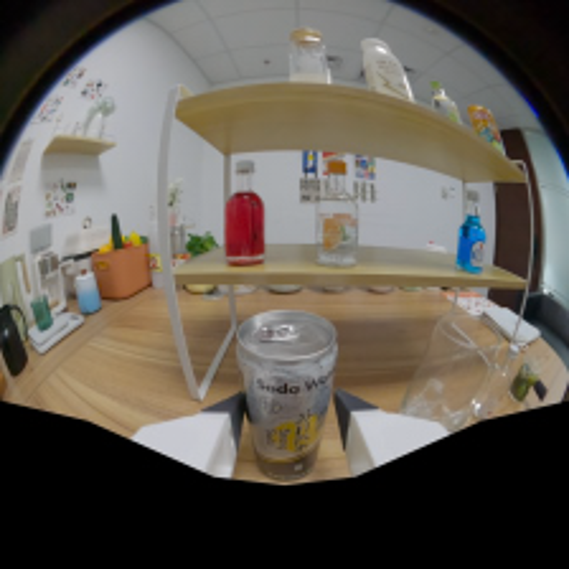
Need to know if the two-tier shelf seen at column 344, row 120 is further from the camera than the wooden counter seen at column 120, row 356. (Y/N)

N

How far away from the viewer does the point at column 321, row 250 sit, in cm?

19.4

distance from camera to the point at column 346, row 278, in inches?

6.9

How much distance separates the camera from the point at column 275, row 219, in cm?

193.7

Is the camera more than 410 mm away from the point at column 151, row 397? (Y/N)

N

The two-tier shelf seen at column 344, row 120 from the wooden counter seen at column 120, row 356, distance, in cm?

47.0

